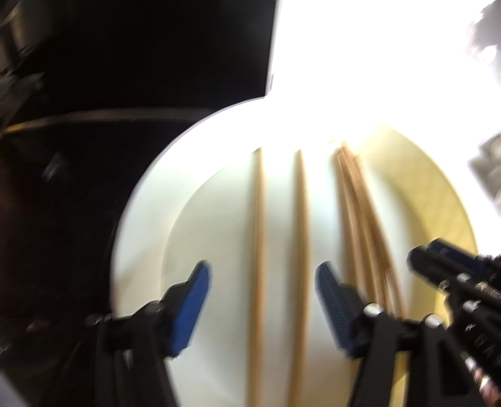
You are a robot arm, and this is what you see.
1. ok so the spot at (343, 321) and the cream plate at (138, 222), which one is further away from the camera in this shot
The cream plate at (138, 222).
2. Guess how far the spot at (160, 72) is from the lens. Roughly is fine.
22 centimetres.
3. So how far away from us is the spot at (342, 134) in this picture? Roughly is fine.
20 centimetres.
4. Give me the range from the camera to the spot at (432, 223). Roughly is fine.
17 centimetres.
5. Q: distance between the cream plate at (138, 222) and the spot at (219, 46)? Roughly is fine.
18 centimetres.
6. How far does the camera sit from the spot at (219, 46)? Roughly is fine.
18 centimetres.
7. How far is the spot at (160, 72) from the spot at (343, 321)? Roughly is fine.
29 centimetres.
